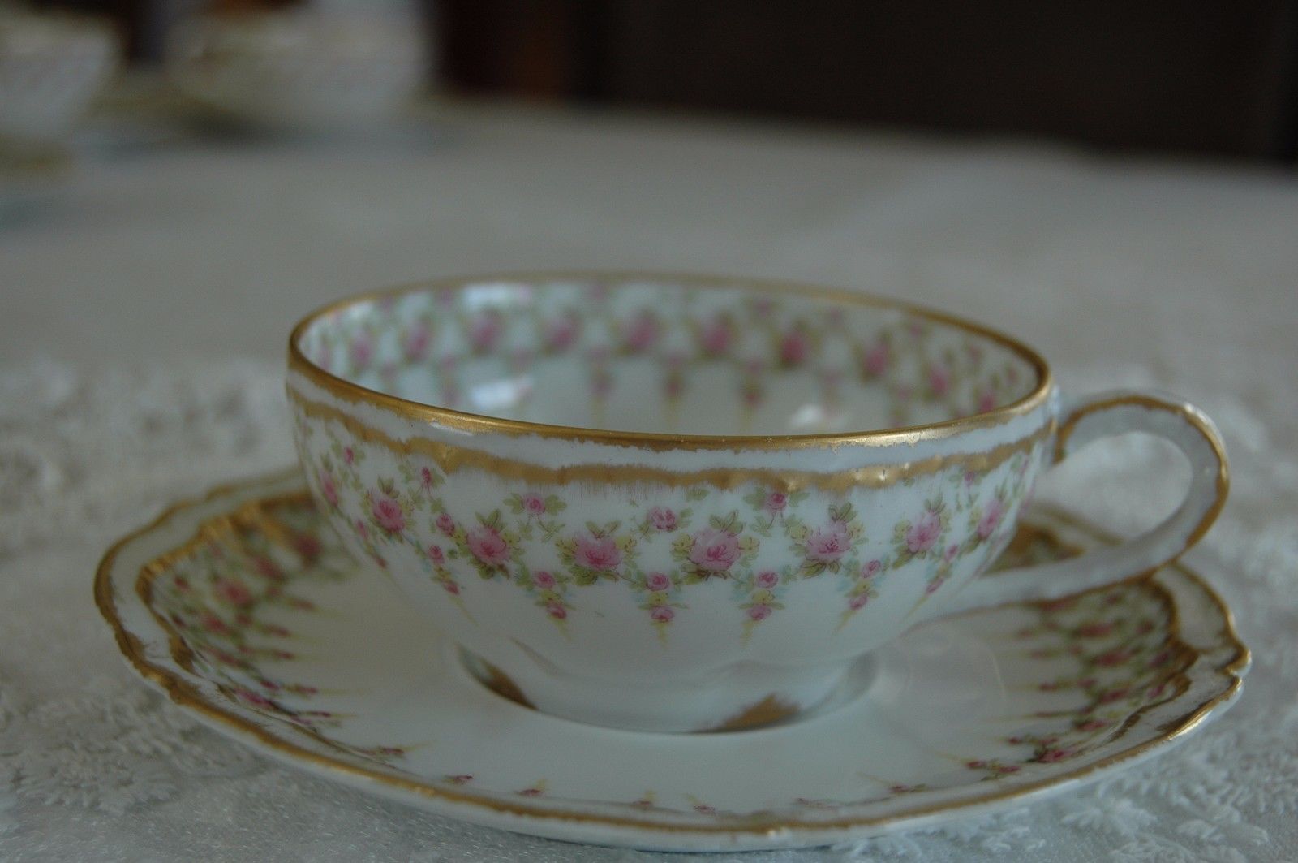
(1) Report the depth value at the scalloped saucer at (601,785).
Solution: around 22.3 cm
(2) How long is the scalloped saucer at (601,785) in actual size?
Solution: around 13.7 cm
